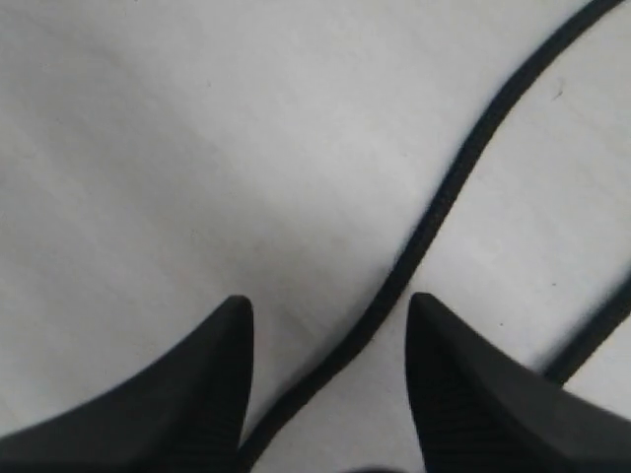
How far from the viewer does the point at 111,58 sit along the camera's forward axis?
16.8 cm

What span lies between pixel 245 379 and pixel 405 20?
126mm

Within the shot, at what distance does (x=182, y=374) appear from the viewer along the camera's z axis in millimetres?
78

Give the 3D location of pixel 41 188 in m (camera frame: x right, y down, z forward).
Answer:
(-0.093, -0.010, 0.167)

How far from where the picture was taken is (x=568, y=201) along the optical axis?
16.2 cm

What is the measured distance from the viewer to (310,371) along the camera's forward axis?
0.539 ft

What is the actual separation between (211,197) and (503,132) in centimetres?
10.0

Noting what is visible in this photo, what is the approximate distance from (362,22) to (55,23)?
0.105 metres

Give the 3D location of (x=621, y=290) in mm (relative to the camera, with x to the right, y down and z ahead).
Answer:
(101, 24, 161)

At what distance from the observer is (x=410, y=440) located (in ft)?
0.534

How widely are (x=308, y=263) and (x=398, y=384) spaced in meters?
0.050

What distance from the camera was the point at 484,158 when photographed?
0.535ft

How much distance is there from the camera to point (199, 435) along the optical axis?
7.3 cm

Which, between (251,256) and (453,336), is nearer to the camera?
(453,336)

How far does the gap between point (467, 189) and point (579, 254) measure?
42 mm

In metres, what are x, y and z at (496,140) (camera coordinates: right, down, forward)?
(0.061, -0.026, 0.163)

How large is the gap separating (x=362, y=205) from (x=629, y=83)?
0.097 metres

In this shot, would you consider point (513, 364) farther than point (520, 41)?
No

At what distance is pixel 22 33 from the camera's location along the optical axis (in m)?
0.169

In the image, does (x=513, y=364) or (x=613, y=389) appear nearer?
(x=513, y=364)

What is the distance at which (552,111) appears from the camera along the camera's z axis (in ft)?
0.533
